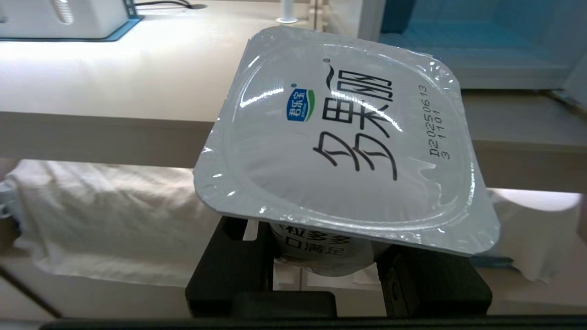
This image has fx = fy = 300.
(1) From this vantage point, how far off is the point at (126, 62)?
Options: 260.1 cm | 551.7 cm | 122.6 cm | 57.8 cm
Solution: 57.8 cm
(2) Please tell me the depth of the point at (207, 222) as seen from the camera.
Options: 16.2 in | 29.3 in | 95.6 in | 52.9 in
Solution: 29.3 in
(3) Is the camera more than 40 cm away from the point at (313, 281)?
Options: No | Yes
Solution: Yes
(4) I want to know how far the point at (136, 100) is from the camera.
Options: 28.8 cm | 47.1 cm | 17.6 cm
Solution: 47.1 cm
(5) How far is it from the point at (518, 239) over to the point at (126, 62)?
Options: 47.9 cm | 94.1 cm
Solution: 94.1 cm
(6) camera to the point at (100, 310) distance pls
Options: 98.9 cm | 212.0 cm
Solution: 98.9 cm
